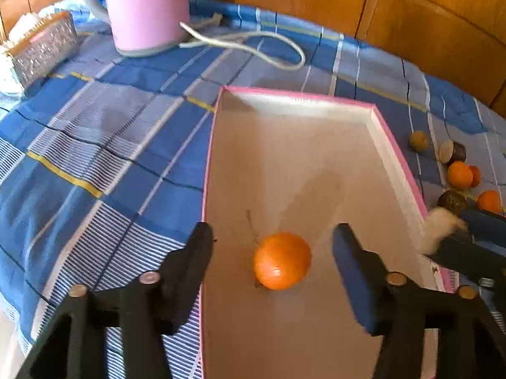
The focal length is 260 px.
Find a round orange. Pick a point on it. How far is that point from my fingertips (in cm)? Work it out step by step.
Where the fingertips would meet: at (271, 226), depth ≈ 13.1 cm
Round orange: at (282, 261), depth ≈ 14.5 cm
Ahead = object depth − fingertip depth = 14.5 − 13.1 = 1.4 cm
Right of the fingertips ≈ 0.7 cm
Down from the fingertips ≈ 2.6 cm
Distance = √(ahead² + right² + down²) = √(1.4² + 0.7² + 2.6²) = 3.0 cm
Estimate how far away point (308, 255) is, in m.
0.15
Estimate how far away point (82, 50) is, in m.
0.37
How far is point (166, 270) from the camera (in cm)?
8.0
